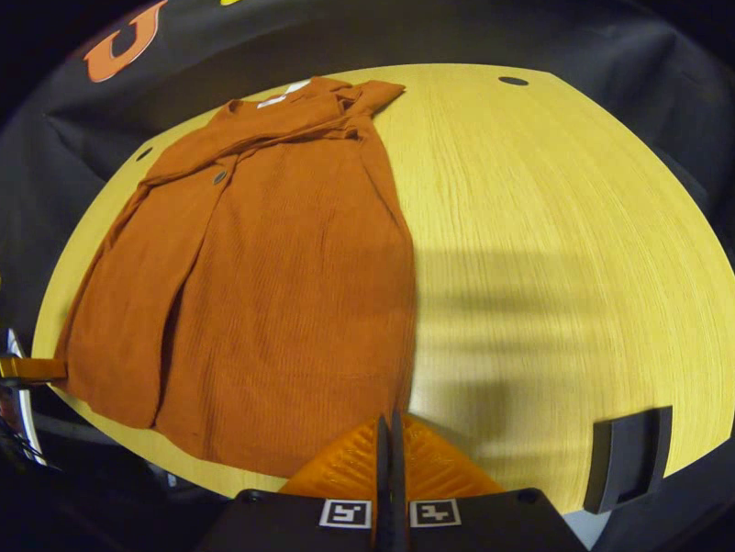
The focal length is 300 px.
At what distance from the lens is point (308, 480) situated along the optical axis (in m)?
0.08

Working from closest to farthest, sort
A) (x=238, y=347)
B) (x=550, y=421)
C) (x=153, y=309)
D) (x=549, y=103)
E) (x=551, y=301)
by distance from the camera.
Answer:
1. (x=550, y=421)
2. (x=551, y=301)
3. (x=238, y=347)
4. (x=153, y=309)
5. (x=549, y=103)

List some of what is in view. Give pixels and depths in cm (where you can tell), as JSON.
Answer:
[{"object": "dark bracket", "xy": [627, 456]}, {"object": "garment", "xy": [278, 300], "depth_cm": 19.9}, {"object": "table", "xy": [581, 254], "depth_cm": 17.5}]

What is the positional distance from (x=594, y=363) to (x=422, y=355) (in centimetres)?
11.0

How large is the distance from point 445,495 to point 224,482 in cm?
15.7

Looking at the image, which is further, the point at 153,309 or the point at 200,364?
the point at 153,309

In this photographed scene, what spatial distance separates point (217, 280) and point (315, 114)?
0.845 feet

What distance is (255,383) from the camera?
0.544 ft

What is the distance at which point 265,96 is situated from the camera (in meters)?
0.50

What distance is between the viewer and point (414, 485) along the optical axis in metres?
0.08

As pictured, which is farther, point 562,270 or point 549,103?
point 549,103

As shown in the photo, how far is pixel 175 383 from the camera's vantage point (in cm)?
17.3

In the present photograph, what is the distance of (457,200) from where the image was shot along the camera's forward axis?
22.3cm

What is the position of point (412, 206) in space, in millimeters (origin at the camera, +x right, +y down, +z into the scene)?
(35, -64, 228)

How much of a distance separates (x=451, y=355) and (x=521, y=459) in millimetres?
82

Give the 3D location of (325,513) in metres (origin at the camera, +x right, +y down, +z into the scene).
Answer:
(-0.014, 0.074, 0.056)

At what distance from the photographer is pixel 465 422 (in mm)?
136

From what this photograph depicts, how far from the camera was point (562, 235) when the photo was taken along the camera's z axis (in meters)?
0.19
